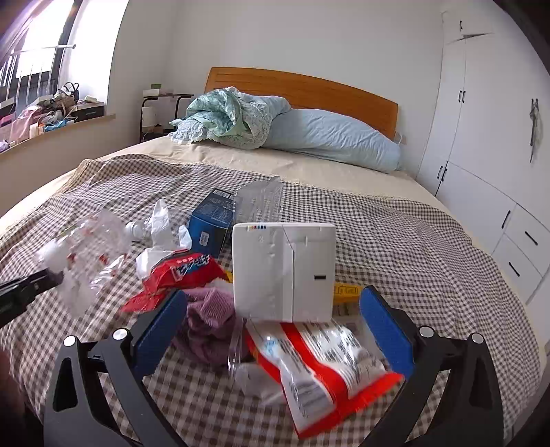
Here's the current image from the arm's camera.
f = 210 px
Q1. How far should the jaws open to grab the white box?
A1. approximately 71 mm

Q2. Please compute the straight-line distance between the red-and-white packet near (329, 378) and the white box near (283, 264).
A2. approximately 81 mm

